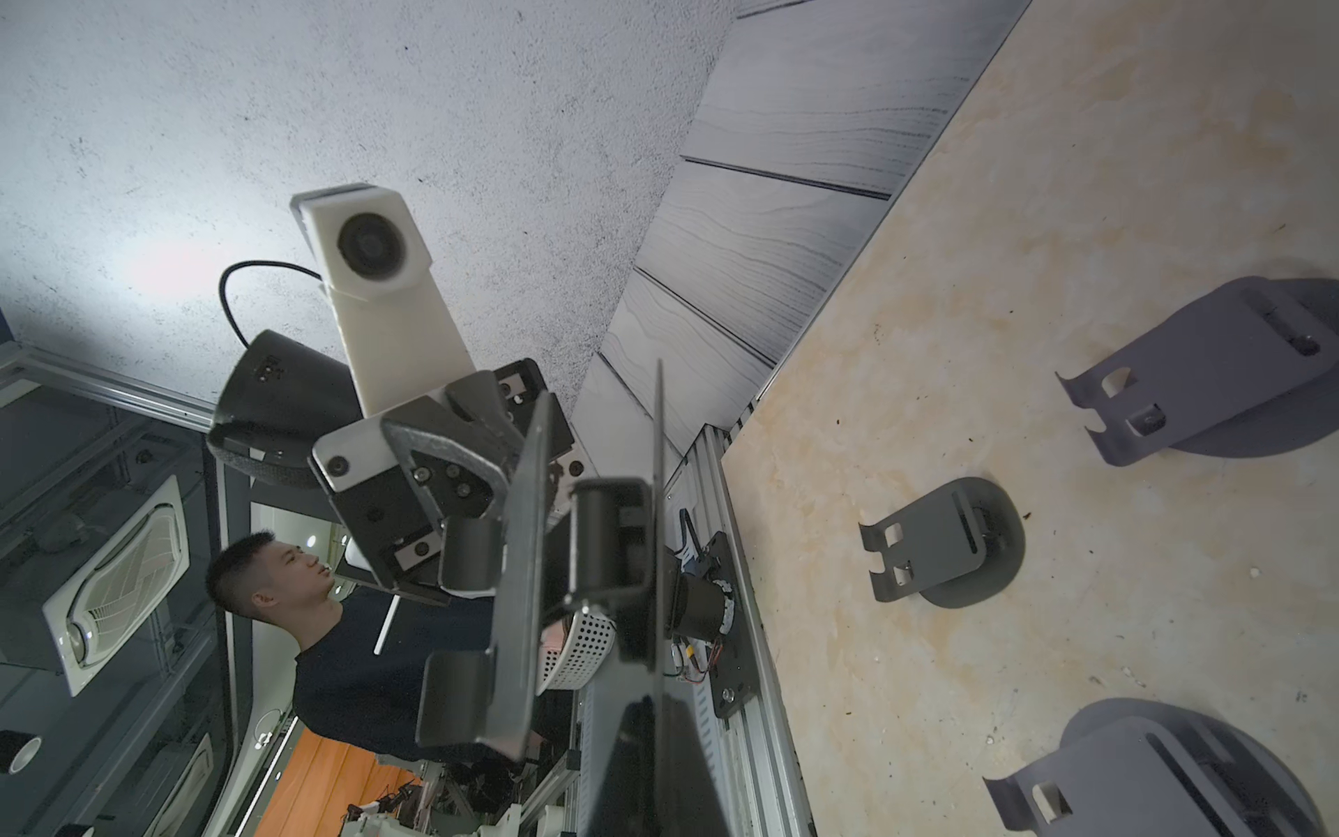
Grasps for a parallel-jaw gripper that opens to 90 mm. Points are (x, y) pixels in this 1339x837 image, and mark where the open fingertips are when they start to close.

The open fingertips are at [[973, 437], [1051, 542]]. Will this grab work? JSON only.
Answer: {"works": false, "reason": "misses"}

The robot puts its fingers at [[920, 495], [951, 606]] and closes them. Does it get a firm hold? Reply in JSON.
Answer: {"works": true}

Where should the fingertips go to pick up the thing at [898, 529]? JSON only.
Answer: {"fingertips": [[921, 489], [949, 614]]}

